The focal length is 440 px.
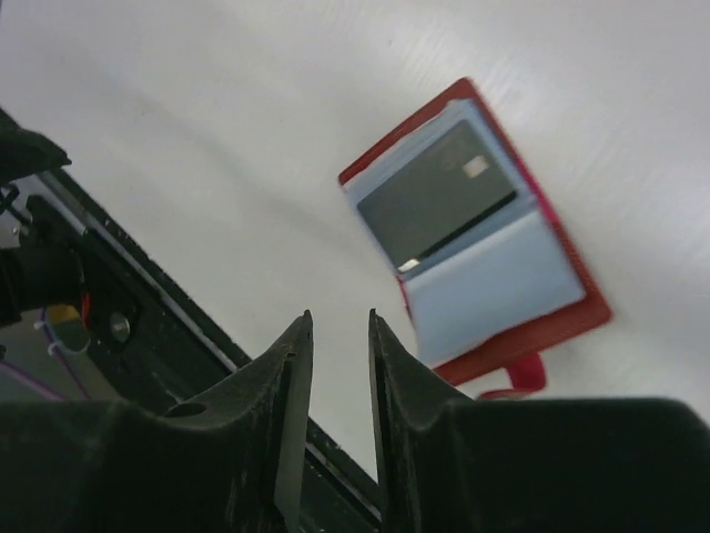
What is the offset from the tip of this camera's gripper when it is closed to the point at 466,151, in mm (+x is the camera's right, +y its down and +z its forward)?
(67, -86, 96)

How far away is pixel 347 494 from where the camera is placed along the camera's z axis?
13.42 inches

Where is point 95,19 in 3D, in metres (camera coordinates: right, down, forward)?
(-0.237, -0.225, 0.388)

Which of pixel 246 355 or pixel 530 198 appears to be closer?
pixel 530 198

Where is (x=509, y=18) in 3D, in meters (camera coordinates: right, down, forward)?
(0.083, -0.137, 0.236)

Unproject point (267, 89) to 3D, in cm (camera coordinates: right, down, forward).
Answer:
(-6.5, -13.0, 31.5)

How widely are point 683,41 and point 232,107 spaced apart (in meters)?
0.282

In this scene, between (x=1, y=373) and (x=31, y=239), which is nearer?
(x=31, y=239)

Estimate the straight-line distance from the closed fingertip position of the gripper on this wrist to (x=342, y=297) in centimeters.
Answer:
16.4

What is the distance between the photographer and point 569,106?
229 mm

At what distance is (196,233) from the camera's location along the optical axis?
0.370m

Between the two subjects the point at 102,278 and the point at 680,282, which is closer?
the point at 680,282

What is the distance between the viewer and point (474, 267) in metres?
0.256

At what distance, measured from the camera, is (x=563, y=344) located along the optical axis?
24.9cm

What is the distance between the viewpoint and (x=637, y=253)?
0.739ft

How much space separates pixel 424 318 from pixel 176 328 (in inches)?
9.94

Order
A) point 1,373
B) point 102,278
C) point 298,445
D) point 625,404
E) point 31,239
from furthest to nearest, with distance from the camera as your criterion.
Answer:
point 1,373 → point 31,239 → point 102,278 → point 298,445 → point 625,404

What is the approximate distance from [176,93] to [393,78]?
19.4 centimetres

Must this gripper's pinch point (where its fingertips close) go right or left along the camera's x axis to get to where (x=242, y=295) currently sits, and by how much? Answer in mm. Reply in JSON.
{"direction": "left", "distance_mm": 89}

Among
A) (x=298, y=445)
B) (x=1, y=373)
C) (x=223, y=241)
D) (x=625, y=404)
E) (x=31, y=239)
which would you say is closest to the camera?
(x=625, y=404)

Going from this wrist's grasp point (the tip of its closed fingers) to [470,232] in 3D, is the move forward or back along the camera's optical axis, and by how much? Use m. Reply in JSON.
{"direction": "forward", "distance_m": 0.105}

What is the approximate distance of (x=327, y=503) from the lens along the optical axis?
0.350m

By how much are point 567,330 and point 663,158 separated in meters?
0.098

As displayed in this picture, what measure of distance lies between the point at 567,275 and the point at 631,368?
0.068m

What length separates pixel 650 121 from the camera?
0.703 feet

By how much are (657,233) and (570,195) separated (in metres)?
0.046

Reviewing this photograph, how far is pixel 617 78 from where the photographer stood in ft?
0.715
